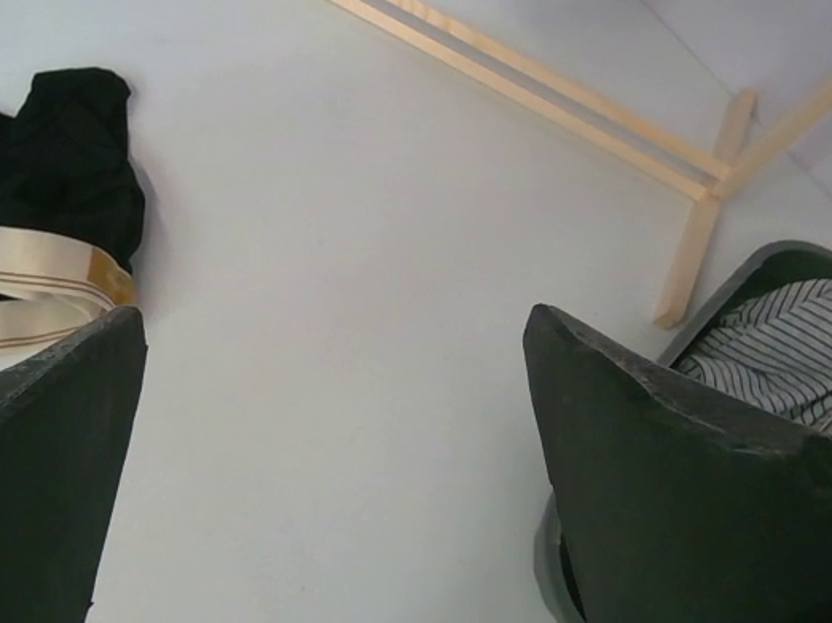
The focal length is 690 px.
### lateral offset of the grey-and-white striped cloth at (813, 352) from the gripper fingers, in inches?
Something like 11.1 in right.

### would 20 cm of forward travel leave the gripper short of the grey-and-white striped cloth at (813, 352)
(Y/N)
N.

